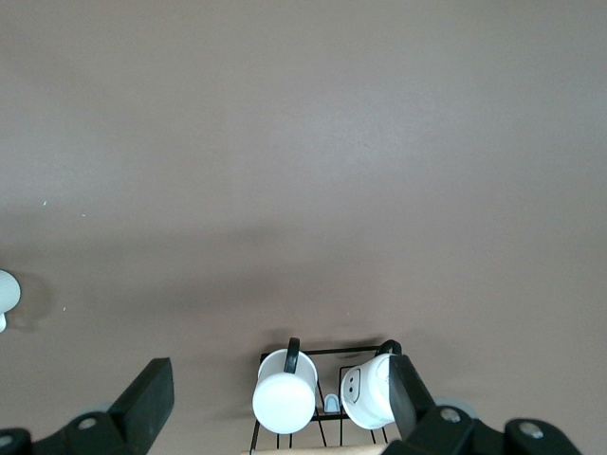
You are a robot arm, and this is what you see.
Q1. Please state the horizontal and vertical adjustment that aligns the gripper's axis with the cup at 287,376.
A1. 0.011m to the left and 0.183m down

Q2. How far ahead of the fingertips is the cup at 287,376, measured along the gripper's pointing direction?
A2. roughly 0.322m

